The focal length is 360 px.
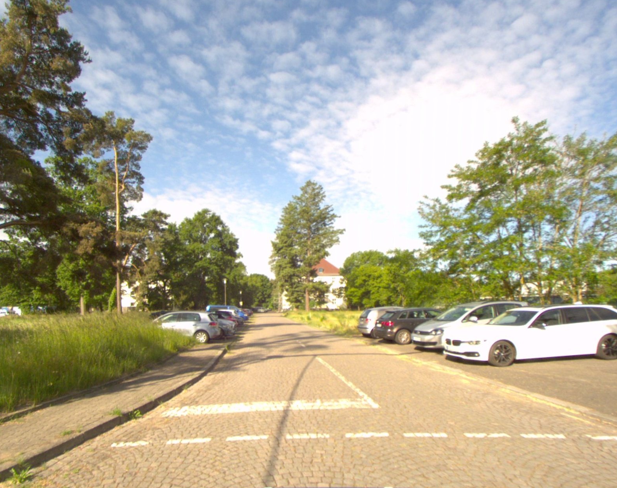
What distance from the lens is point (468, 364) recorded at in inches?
356

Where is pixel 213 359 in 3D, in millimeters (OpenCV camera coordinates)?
(-3043, 3629, 10564)

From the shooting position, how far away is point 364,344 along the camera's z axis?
15939 millimetres

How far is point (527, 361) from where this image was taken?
9.00 meters

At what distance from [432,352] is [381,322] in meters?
3.37

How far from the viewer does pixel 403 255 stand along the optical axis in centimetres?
2153

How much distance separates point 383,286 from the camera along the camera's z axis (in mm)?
76674

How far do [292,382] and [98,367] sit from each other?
4.15 metres

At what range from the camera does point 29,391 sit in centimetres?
506

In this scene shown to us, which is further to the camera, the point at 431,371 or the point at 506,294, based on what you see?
the point at 506,294

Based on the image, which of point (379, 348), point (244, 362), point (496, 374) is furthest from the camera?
point (379, 348)

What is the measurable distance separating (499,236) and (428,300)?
525 centimetres

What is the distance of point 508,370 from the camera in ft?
28.9

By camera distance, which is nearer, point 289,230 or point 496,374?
point 496,374

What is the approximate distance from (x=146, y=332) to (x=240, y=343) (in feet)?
21.8

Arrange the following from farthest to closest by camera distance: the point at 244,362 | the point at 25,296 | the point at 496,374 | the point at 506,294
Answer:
the point at 25,296, the point at 506,294, the point at 244,362, the point at 496,374

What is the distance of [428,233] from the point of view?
21.1 m

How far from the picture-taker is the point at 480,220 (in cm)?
2066

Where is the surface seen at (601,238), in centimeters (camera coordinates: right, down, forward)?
(1645, -4, 2282)

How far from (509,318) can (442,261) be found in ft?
31.6

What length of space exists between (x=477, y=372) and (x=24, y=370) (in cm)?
1003

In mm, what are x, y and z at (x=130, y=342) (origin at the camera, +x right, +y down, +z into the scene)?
(-4717, 2547, 8619)

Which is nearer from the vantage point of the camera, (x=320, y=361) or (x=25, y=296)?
(x=320, y=361)
